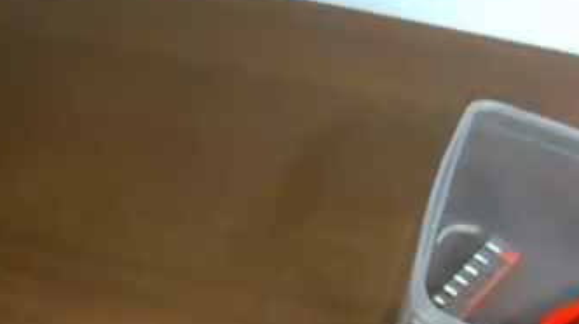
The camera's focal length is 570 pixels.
**Give me the depth of the spot at pixel <300, 223>.**
16.6 inches

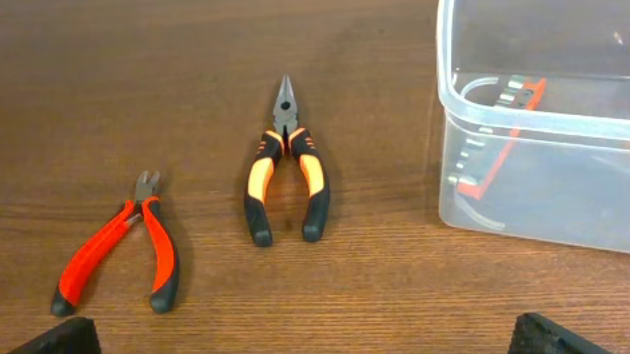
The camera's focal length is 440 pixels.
**Give me the depth of the spot at pixel <18, 277>.**
10.4 inches

